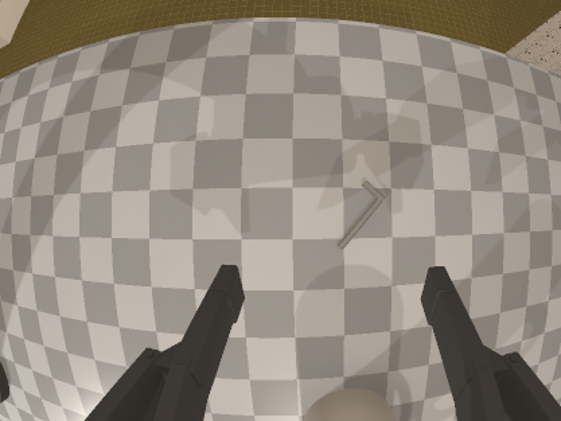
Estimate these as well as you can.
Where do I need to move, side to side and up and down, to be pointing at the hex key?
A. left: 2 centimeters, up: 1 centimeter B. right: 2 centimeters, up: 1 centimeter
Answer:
B
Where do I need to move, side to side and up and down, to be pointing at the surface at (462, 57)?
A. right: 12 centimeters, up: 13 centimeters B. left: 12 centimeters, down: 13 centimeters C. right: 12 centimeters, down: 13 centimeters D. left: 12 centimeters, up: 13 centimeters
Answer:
A
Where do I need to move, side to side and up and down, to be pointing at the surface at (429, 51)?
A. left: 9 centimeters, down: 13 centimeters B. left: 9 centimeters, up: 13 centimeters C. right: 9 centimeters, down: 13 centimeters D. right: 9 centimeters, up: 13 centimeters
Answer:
D
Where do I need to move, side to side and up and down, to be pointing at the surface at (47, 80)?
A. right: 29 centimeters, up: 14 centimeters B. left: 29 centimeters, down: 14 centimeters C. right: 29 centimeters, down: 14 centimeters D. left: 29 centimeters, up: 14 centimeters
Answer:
D
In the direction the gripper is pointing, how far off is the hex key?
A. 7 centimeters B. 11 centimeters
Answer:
A
